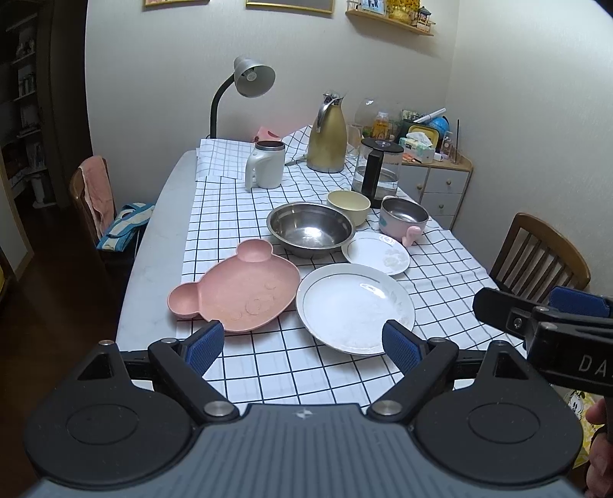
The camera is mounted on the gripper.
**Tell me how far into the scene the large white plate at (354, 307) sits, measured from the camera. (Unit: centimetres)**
49.4 cm

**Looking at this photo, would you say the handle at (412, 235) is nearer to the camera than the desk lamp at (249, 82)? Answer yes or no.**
Yes

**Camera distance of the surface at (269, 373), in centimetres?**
37.9 cm

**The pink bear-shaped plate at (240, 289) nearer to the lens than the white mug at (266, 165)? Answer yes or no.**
Yes

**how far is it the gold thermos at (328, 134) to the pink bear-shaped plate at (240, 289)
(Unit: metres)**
0.667 m

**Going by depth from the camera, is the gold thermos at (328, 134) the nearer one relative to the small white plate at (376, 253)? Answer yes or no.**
No

